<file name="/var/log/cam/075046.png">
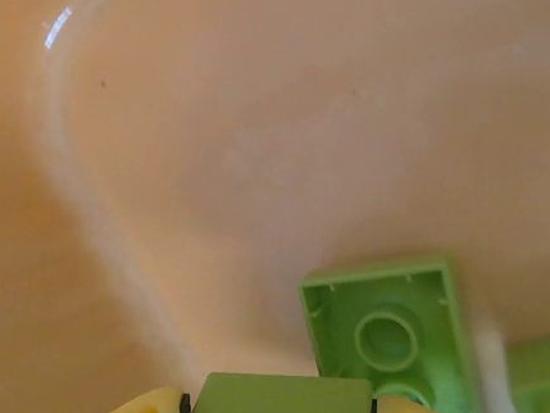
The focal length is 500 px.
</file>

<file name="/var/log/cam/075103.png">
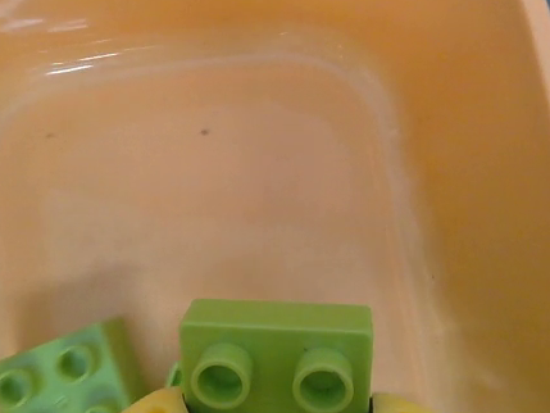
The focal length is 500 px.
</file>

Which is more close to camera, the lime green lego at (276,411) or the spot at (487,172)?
the lime green lego at (276,411)
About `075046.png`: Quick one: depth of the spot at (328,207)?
11.6 cm
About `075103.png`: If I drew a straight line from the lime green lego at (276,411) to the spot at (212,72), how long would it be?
11.4 cm
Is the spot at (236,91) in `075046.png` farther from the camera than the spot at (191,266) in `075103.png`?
no
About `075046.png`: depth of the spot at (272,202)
12.2 cm
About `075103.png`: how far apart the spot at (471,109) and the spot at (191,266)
9.1 cm
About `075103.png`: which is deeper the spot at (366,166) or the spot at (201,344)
the spot at (366,166)
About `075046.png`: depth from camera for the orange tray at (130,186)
13.8 cm
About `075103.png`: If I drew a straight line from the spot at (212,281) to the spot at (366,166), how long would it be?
6.1 cm
